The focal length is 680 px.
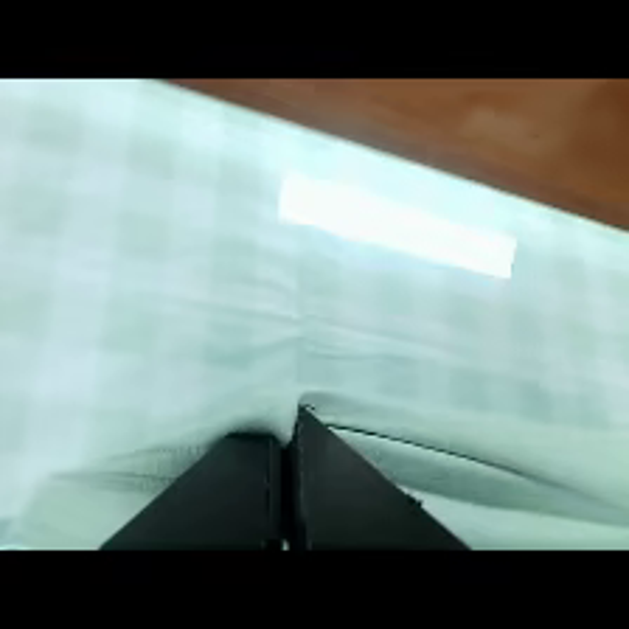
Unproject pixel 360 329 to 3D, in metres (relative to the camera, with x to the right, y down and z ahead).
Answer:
(0.058, 0.004, 0.573)

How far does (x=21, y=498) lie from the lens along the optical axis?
0.417 m

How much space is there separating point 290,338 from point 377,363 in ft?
0.267

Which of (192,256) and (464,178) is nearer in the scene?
(192,256)

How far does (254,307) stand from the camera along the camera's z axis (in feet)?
1.740

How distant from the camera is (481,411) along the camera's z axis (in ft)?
1.958

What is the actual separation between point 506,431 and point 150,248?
34.7cm

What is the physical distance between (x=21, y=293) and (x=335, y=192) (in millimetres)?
283

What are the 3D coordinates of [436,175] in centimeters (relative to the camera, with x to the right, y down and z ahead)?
(14.2, -14.8, 66.6)

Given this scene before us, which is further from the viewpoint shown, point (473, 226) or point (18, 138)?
point (473, 226)

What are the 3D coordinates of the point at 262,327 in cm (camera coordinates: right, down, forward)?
(-2.4, 0.1, 53.8)

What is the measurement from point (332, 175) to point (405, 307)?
136 mm

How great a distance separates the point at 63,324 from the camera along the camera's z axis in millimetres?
463

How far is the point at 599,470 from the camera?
630mm

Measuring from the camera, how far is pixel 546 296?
674 mm

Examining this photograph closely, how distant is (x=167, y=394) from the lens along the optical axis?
1.570 feet

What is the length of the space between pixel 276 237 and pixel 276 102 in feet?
0.432

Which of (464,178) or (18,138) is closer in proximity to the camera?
(18,138)

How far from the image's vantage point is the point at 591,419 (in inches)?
25.40

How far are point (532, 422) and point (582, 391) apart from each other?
0.075 metres

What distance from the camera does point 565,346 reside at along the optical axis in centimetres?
66.2
